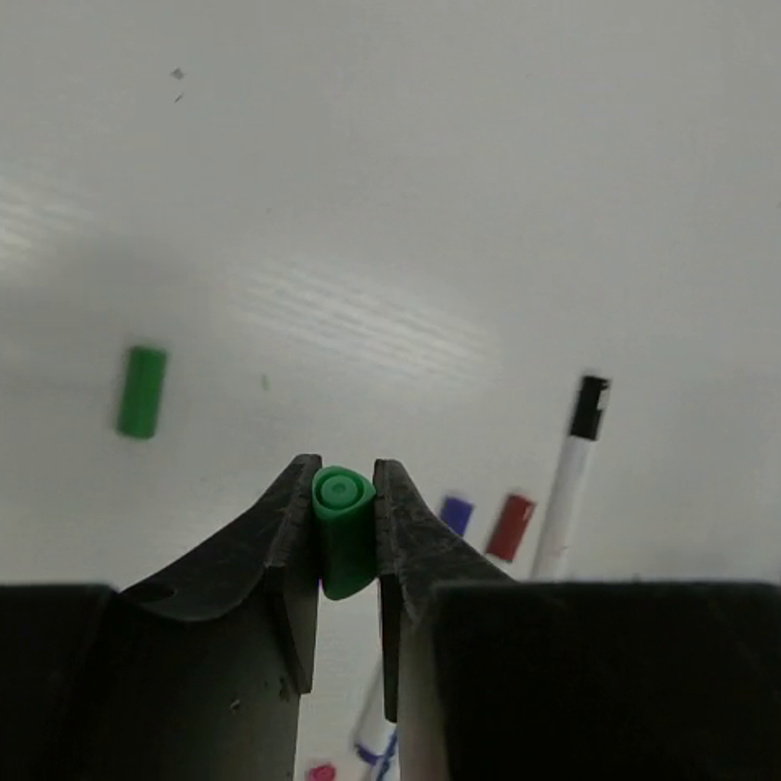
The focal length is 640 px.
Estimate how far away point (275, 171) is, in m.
0.225
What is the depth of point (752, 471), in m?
0.372
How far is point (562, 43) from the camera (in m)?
0.270
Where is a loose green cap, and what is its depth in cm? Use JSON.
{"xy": [142, 391], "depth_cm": 21.2}
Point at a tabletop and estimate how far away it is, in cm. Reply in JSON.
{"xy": [532, 179], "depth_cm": 27.4}
